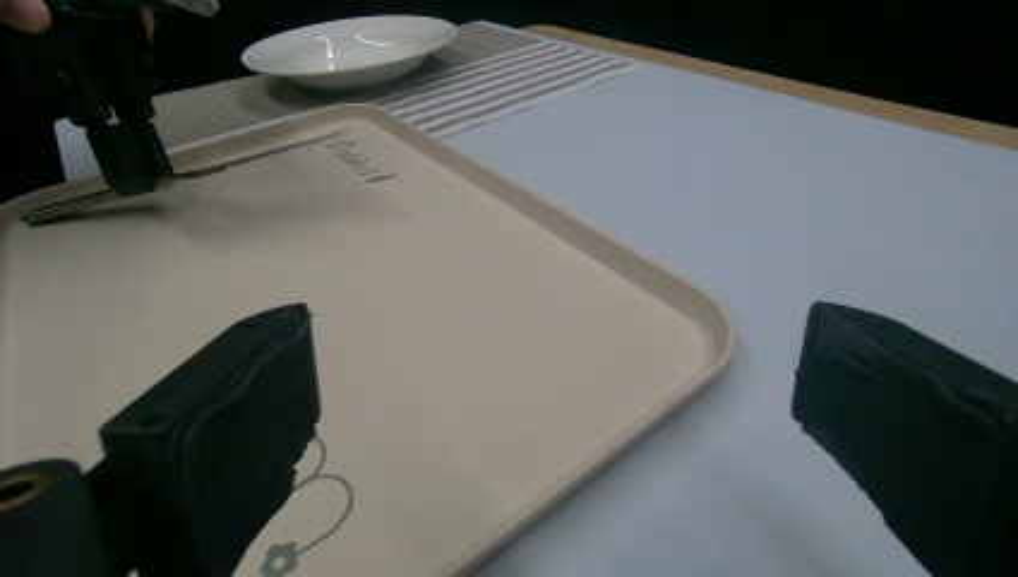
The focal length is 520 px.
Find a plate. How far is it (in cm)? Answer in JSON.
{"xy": [342, 54], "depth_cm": 56.6}
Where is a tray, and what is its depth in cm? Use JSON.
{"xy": [515, 342], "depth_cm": 22.5}
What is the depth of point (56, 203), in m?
0.349
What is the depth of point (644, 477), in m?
0.177
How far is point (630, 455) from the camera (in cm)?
18.4
